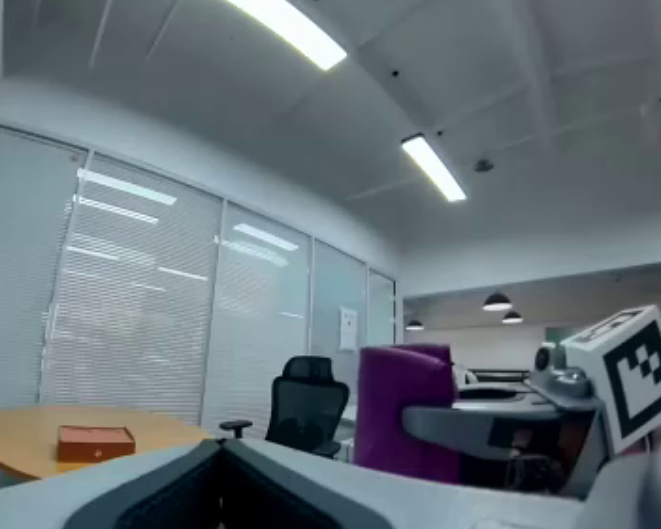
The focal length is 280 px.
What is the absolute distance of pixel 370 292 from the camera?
4009mm

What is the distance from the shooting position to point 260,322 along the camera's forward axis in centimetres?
238.0

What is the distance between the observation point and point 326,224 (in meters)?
3.486

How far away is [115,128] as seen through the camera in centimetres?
165.6

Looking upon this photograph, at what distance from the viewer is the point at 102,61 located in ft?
5.356

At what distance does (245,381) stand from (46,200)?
2.011 m

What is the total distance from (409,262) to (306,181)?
8.049ft

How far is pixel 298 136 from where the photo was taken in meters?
3.425

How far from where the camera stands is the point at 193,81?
92.27 inches

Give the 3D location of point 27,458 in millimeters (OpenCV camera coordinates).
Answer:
(-808, 550, 377)

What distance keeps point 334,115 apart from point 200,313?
261.0 cm

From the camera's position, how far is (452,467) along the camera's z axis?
175 mm

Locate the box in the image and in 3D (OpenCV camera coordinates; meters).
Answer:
(95,439), at (-0.693, 0.548, 0.568)

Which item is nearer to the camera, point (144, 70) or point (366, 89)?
point (144, 70)

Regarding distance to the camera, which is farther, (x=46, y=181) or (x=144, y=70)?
(x=144, y=70)

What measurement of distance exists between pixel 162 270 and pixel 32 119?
1.462 meters

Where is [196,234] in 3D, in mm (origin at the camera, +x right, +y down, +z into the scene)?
(-1015, -259, 2045)

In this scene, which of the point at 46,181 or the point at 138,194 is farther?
the point at 138,194
